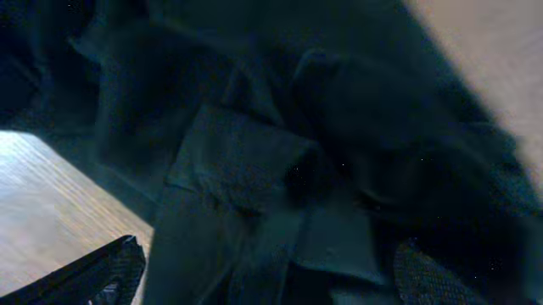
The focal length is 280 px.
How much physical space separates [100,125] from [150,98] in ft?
0.083

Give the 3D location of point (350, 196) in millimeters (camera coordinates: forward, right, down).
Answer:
(115, 34, 19)

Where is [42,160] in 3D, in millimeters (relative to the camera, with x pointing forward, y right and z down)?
(150, -124, 5)

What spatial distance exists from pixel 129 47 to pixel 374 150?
0.114 m

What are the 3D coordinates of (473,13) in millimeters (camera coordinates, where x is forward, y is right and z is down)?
(152, 114, -78)

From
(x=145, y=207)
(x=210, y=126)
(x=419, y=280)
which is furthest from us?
(x=145, y=207)

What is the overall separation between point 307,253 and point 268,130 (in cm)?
5.3

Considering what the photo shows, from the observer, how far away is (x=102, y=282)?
0.244ft

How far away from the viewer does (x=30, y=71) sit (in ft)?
0.388

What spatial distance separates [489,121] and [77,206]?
0.240 meters

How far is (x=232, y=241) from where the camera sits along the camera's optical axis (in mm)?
109

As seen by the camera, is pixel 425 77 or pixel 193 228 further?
pixel 425 77

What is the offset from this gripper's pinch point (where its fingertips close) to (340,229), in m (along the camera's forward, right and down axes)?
(0.016, 0.029, -0.004)

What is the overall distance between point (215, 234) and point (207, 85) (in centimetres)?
6.3

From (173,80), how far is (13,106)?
0.233 ft

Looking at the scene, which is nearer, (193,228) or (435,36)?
(193,228)

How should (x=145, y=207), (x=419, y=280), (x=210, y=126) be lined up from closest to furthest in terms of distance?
(x=419, y=280) < (x=210, y=126) < (x=145, y=207)

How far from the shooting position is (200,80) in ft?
0.391

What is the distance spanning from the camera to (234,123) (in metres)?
0.105

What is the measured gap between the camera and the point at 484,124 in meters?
0.156

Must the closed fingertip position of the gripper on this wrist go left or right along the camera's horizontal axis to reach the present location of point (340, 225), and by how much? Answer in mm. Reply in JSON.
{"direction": "right", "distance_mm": 29}

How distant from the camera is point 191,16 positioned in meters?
0.124

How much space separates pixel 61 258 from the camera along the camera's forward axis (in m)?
0.156

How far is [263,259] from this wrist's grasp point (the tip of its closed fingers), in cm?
1.4

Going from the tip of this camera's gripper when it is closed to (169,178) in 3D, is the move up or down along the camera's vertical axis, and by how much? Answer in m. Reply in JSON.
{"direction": "up", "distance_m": 0.023}

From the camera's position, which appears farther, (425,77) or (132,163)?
(425,77)

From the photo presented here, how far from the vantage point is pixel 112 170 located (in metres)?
0.127
